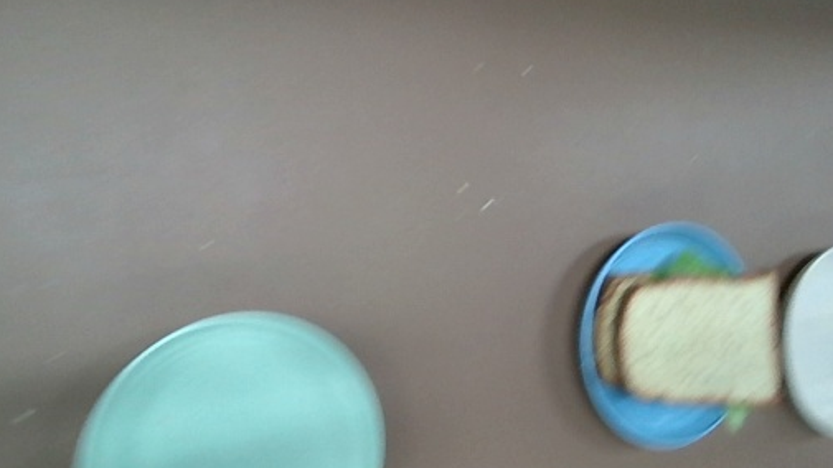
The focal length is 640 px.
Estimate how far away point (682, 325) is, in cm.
55.7
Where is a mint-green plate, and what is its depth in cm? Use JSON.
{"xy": [251, 414], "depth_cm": 45.3}
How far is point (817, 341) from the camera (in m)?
0.668
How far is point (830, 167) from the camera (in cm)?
68.7
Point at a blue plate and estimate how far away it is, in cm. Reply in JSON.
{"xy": [652, 425], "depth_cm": 58.0}
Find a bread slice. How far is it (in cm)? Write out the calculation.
Position in the image: (695, 336)
Opposite edges: (618, 343), (778, 338)
Apparent size = sqrt((778 - 618)^2 + (343 - 338)^2) = 160 px
Real size: about 13.0 cm
Distance from the camera = focal length * real size / apparent size = 640 * 13.0 / 160 = 52.0 cm
